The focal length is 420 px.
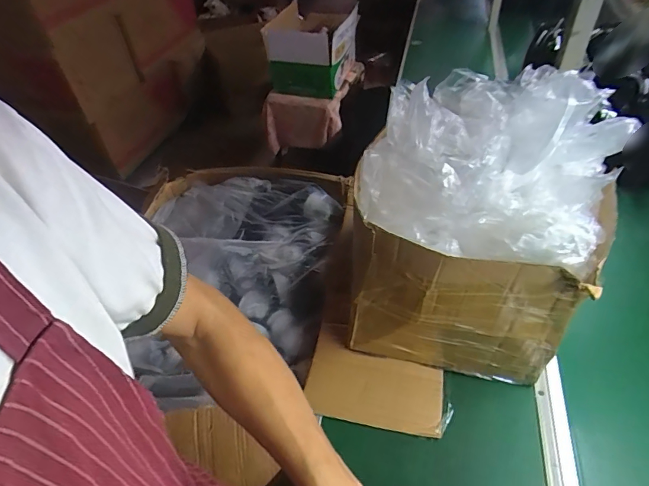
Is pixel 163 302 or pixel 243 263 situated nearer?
pixel 163 302

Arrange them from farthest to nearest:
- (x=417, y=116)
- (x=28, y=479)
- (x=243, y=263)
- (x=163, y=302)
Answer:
1. (x=243, y=263)
2. (x=417, y=116)
3. (x=163, y=302)
4. (x=28, y=479)

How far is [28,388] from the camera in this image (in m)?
0.19

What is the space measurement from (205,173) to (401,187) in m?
0.69

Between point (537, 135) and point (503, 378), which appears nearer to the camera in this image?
point (537, 135)

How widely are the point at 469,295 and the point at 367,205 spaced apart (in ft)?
0.63

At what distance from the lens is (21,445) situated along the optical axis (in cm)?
18.3

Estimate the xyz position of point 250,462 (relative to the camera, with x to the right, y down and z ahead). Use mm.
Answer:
(-115, 343, 662)

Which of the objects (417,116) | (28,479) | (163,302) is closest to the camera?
(28,479)

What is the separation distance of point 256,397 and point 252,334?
54 millimetres

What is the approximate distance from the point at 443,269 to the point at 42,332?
1.354 ft

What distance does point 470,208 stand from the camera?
0.54 metres

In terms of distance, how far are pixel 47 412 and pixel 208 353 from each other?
0.604 ft

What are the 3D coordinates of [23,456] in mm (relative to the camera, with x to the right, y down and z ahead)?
(-131, 93, 185)

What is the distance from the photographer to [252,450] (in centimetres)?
66.8

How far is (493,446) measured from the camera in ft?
1.98

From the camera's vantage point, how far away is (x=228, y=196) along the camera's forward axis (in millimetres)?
1039

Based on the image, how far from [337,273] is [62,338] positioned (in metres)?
0.63

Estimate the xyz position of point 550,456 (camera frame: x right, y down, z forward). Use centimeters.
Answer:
(32.2, 30.3, 59.7)

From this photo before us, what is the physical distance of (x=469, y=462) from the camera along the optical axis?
0.59 meters

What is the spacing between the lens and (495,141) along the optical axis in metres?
0.52

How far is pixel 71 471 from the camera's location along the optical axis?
204 mm

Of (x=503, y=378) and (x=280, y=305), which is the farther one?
(x=280, y=305)
